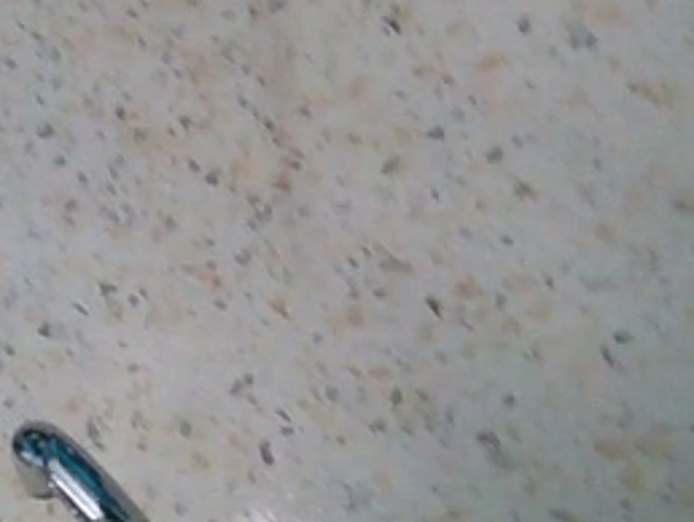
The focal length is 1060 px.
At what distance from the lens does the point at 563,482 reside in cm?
14.1

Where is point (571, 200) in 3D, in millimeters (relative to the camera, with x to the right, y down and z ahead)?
(29, -8, 146)

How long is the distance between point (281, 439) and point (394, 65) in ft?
0.196

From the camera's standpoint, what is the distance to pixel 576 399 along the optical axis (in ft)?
0.466

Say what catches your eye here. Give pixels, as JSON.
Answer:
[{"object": "padlock", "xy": [95, 517]}]

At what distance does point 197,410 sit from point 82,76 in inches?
2.81

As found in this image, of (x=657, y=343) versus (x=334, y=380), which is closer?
(x=657, y=343)

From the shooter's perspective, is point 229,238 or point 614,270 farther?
point 229,238

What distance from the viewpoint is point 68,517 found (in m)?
0.187

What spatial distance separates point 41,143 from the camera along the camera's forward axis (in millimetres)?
205

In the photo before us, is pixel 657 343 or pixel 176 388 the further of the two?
pixel 176 388

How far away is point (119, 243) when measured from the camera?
0.189m

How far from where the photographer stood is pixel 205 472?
17.2 centimetres

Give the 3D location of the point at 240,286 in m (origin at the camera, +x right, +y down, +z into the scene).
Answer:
(-0.018, 0.004, 0.173)

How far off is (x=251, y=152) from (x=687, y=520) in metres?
0.085

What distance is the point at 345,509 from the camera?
0.157 m

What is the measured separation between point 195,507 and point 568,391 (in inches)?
2.56

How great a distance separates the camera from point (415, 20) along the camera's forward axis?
0.531 ft
